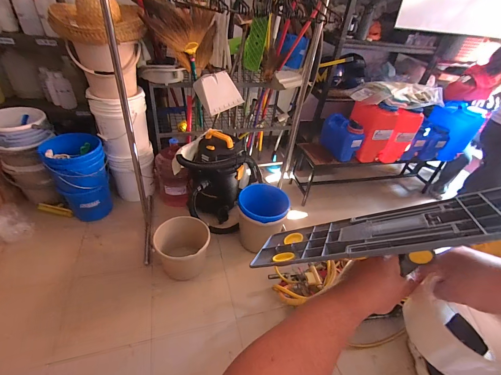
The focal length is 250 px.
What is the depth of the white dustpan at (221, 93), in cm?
158.6
